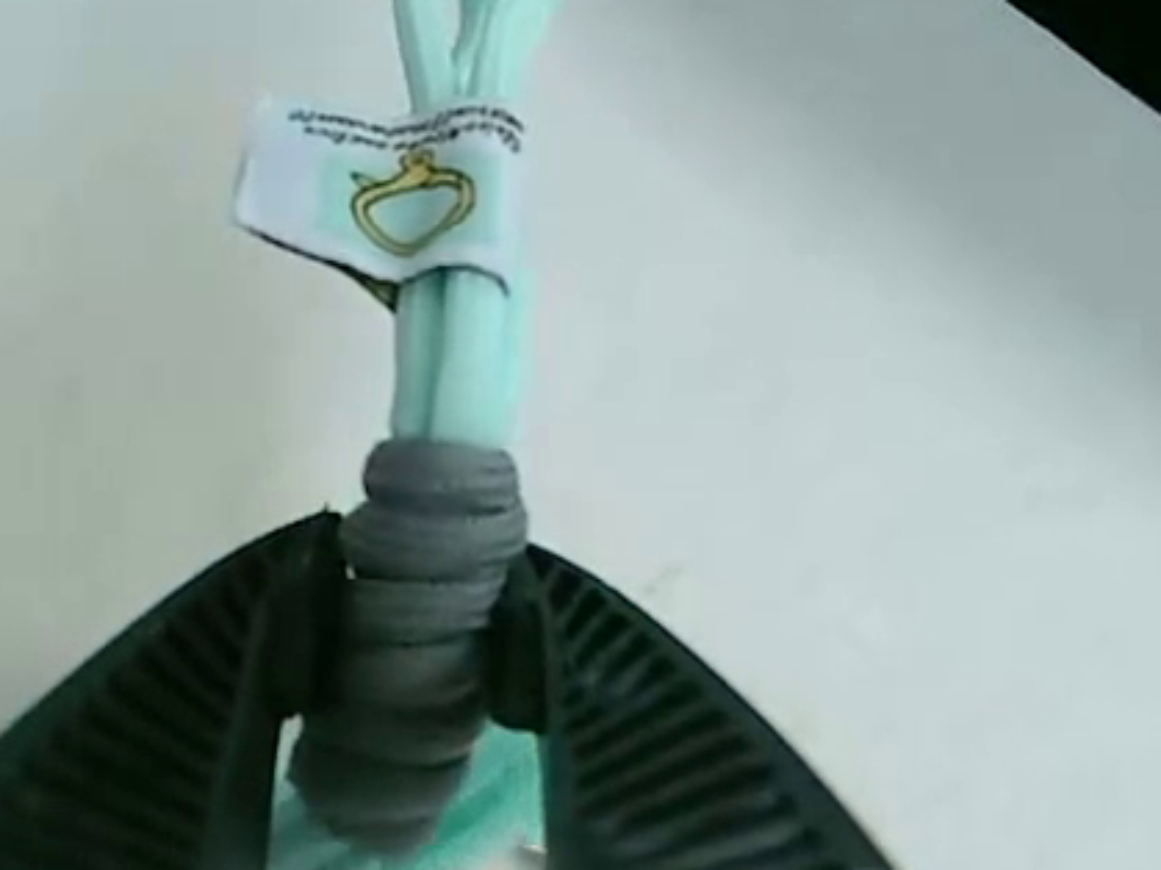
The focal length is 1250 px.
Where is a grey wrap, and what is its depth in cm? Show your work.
Position in the image: (433, 536)
Endpoints: (363, 846), (454, 443)
Size in pixels = √((454 − 363)² + (846 − 443)²) = 413 px
Real size ≈ 4.4 cm
Distance = focal length × real size / size in pixels = 1250 × 4.4 / 413 = 13.3 cm
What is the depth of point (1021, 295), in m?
0.385
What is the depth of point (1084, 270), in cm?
38.8
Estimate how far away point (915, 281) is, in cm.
38.5
